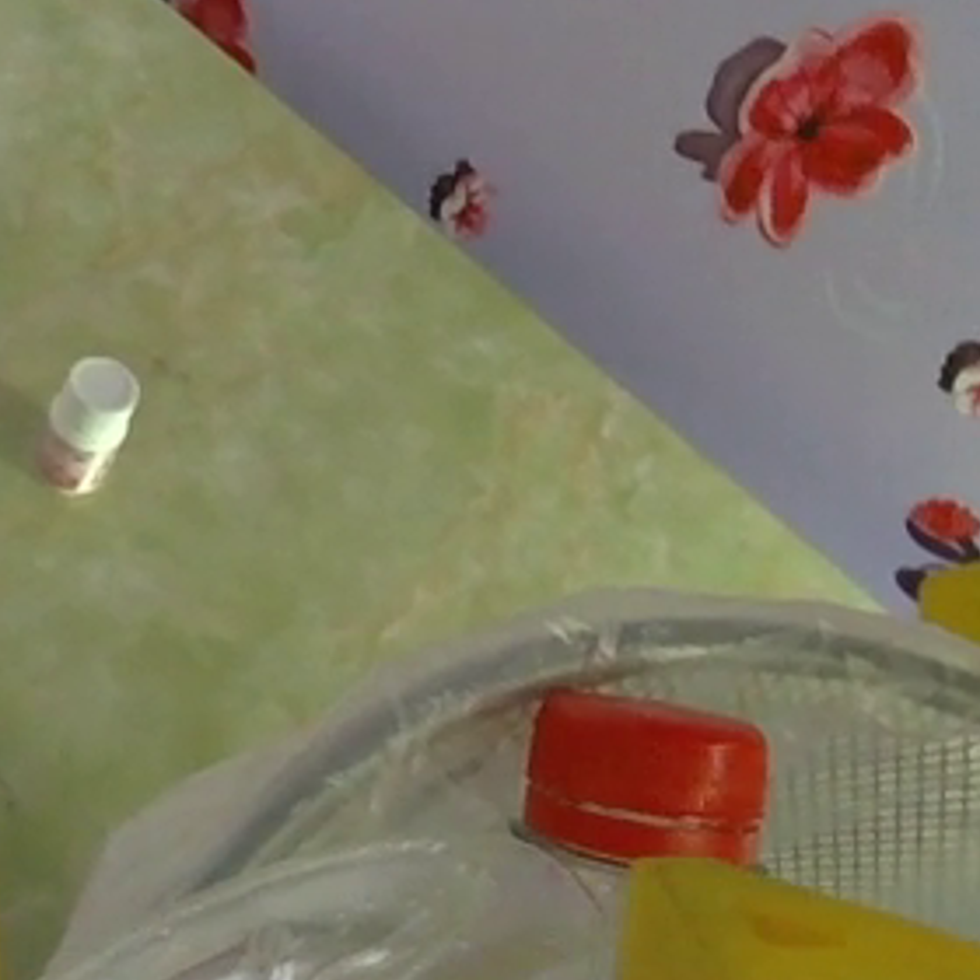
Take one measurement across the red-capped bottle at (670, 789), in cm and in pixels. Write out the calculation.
Actual span ≈ 3.0 cm
Edge pixels: (527, 765), (766, 805)
Apparent span = √((766 − 527)² + (805 − 765)²) = 242 px
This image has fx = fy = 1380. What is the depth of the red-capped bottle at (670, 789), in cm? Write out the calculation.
Depth = focal length × actual span ÷ apparent span = 1380 × 3.0 ÷ 242 = 17.1 cm
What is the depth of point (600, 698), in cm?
17.8
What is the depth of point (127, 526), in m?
0.52
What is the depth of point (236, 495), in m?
0.55
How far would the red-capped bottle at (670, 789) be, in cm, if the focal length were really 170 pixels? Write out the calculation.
Depth = focal length × actual span ÷ apparent span = 170 × 3.0 ÷ 242 = 2.1 cm
